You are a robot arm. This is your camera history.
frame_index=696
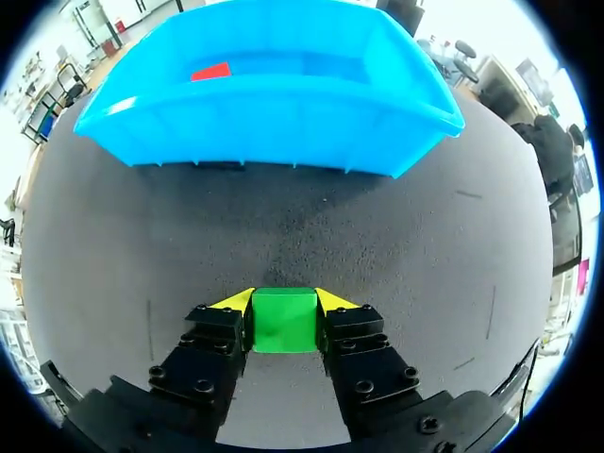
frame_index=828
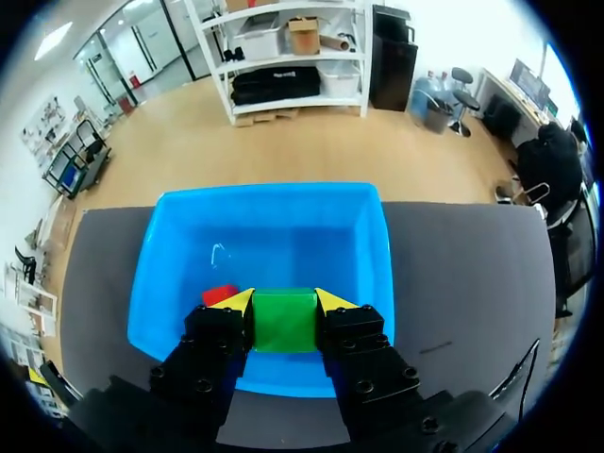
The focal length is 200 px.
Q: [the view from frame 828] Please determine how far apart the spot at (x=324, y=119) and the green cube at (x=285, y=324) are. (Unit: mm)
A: 1588 mm.
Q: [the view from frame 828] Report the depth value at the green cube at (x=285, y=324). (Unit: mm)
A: 92 mm.
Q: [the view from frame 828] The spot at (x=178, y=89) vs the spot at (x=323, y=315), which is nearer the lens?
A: The spot at (x=323, y=315).
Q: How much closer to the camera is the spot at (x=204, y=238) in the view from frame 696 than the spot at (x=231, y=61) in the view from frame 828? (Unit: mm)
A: 948 mm.
